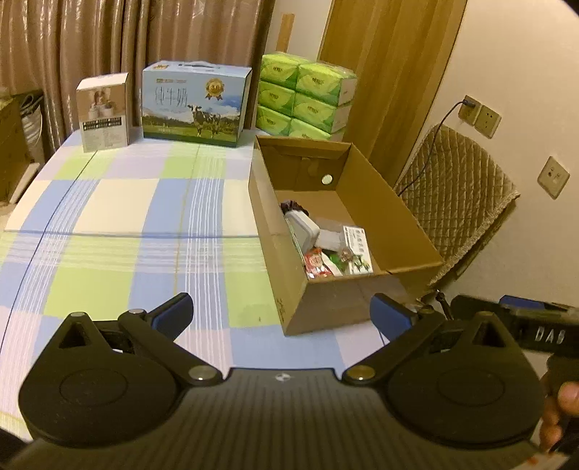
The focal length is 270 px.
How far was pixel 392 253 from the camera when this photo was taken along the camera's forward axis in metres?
0.440

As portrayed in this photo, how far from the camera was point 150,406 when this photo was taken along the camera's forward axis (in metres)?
0.044

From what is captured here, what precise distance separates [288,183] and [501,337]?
53.7 cm

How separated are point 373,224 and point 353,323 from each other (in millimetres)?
201

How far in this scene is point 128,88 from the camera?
542 mm

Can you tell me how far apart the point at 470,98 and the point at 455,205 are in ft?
1.266

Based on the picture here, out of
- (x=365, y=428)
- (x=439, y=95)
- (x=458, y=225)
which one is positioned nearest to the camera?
(x=365, y=428)

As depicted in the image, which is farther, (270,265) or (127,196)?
(127,196)

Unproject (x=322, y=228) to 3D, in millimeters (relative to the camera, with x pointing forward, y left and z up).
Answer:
(483, -71, 5)

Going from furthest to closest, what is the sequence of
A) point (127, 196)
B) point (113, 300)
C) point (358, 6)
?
point (358, 6) → point (127, 196) → point (113, 300)

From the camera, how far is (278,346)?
336 millimetres

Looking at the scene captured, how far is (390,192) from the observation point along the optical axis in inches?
17.30

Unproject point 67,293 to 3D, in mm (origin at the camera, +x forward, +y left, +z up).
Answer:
(306, 326, -95)

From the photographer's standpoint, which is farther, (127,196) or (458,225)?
(458,225)

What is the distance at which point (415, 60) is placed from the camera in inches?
28.03

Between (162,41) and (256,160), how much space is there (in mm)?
1228

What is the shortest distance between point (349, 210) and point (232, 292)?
31.8cm

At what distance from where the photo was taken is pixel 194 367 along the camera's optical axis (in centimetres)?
6.2

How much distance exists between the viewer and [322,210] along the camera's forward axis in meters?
0.572

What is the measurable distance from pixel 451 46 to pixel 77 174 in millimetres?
1239

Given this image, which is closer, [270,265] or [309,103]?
[270,265]

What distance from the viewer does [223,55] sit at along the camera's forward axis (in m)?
1.272

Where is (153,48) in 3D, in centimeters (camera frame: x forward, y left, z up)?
(109.9, 69.7, 98.5)
